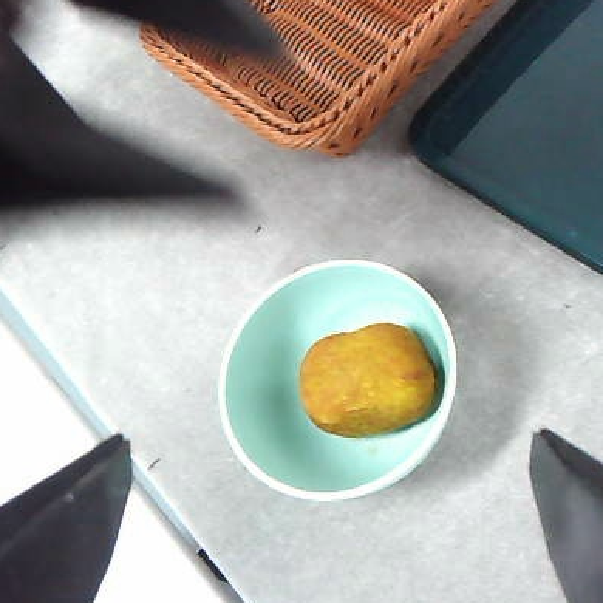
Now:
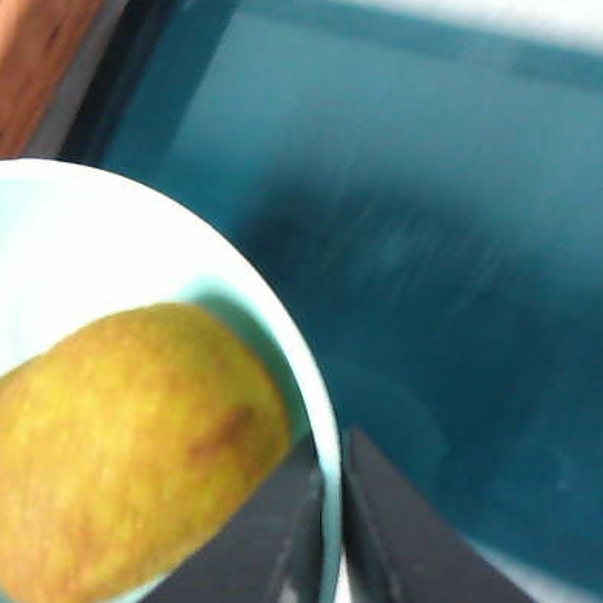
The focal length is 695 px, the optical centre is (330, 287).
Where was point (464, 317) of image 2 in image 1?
out of view
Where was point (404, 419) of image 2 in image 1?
out of view
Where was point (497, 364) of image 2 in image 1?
out of view
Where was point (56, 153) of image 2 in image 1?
[460, 58]
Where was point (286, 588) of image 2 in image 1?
on the gripper
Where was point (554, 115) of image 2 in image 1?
out of view
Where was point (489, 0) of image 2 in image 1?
out of view
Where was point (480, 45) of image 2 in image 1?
out of view
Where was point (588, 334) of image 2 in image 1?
out of view
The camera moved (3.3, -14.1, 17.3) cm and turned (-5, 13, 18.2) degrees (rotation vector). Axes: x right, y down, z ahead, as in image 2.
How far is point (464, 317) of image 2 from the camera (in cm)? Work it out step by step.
Same point in image 1: out of view, so can't triangulate
Depth ≈ 22.1 cm
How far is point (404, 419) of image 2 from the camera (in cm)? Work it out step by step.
Same point in image 1: out of view, so can't triangulate
Depth ≈ 21.8 cm
